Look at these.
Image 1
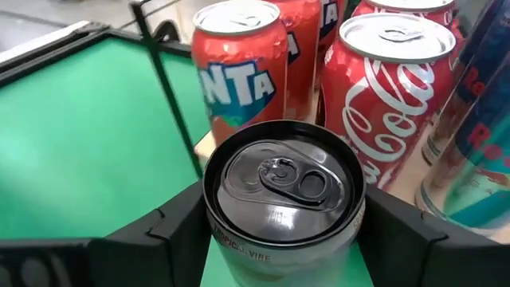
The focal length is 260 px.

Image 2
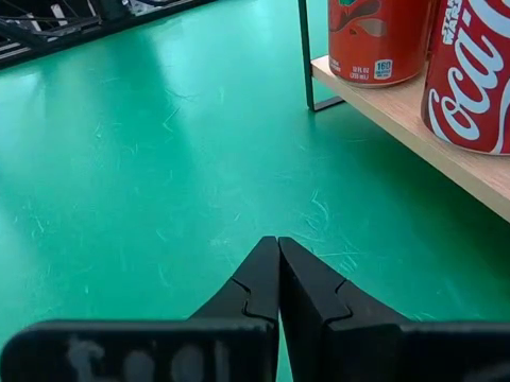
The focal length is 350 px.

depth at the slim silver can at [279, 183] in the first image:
3.4 inches.
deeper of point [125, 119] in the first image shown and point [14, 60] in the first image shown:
Point [14, 60] in the first image shown.
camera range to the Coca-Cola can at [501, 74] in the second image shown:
5.6 inches.
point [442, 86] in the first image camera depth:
4.8 inches.
